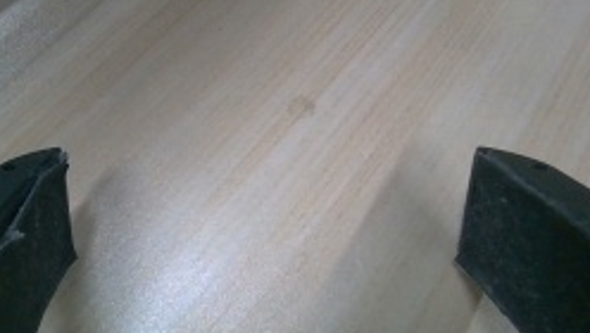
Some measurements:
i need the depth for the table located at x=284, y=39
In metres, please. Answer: 0.128 m
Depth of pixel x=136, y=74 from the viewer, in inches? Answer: 4.7 in
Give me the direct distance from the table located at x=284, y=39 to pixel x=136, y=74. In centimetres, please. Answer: 3.7 cm
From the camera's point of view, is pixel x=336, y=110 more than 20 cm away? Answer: no
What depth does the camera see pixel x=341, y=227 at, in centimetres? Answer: 10.8 cm
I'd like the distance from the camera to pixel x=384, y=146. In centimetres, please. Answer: 11.8 cm
